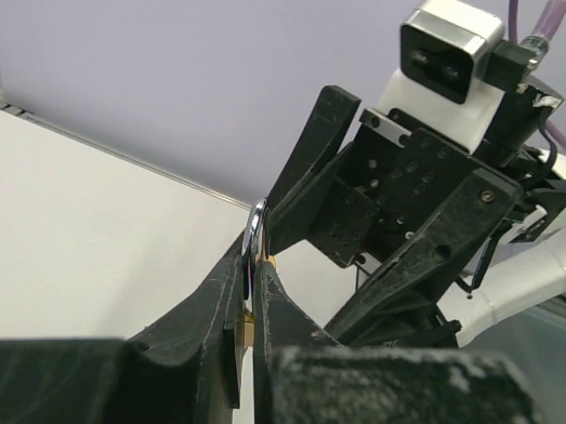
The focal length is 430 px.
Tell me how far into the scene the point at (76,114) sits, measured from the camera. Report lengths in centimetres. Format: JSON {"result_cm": 78.6}
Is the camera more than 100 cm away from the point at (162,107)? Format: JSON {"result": false}
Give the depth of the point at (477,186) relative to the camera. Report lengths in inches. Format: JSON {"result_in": 8.0}
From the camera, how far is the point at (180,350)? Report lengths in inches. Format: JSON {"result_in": 2.7}
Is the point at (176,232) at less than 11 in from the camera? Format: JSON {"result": false}
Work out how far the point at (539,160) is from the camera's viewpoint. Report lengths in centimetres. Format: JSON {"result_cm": 30.9}
